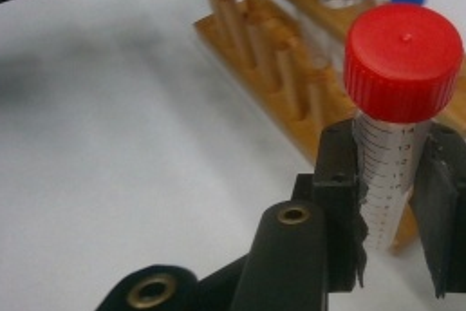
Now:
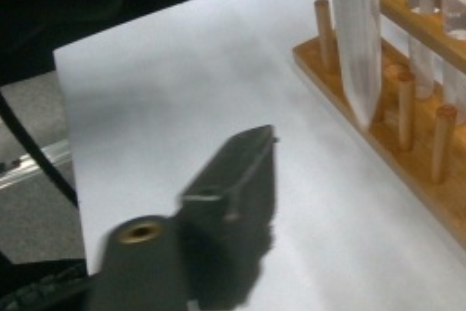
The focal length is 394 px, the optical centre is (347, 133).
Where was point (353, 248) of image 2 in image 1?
[245, 216]
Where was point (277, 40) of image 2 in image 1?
[181, 16]
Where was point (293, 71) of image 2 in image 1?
[196, 46]
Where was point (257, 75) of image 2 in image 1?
[158, 51]
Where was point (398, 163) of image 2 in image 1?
[290, 132]
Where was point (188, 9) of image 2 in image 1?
out of view
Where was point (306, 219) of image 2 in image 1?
[200, 192]
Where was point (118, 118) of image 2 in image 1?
[3, 101]
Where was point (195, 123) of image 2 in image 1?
[90, 103]
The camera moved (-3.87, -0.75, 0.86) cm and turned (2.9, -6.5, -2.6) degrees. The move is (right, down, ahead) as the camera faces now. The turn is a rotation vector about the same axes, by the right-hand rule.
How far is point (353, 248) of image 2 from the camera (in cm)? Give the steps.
Same point in image 1: (245, 216)
Lens distortion: small
With the camera's turn undone = (245, 216) rotated by (-2.9, 6.5, 2.6) degrees = (287, 231)
Disparity in x = 287 − 353 = -66 px
Pixels from centre = 287 − 347 = -60 px
Depth = (focal length × move right − pixels from centre × move ahead) / disparity = (394 × (-3.87) − (-60) × 0.86) / (-66) = (-1524.78 − (-51.6)) / (-66) = -1473.18 / (-66) = 22.3 cm
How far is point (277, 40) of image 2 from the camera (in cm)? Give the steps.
Same point in image 1: (181, 16)
Lens distortion: small
With the camera's turn undone = (181, 16) rotated by (-2.9, 6.5, 2.6) degrees = (238, 35)
Disparity in x = 238 − 277 = -39 px
Pixels from centre = 238 − 347 = -109 px
Depth = (focal length × move right − pixels from centre × move ahead) / disparity = (394 × (-3.87) − (-109) × 0.86) / (-39) = (-1524.78 − (-93.74)) / (-39) = -1431.04 / (-39) = 36.7 cm
